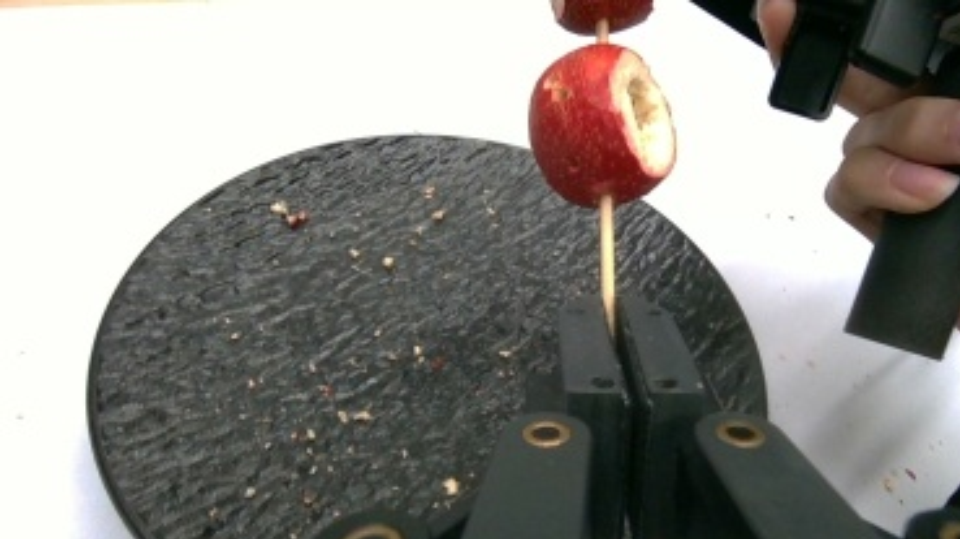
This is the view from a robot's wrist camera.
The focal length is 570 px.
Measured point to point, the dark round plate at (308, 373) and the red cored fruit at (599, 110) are 12.7 centimeters apart.
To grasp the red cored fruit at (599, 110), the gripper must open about 2.5 centimeters.
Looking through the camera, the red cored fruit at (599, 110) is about 9.5 centimeters away.
